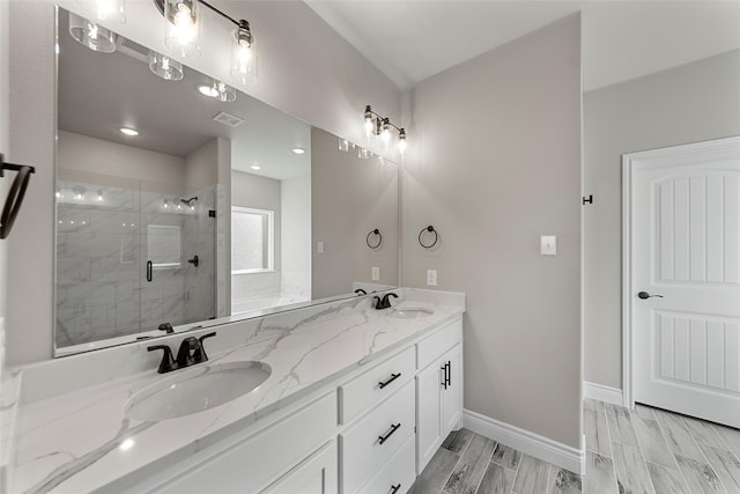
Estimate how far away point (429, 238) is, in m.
2.263
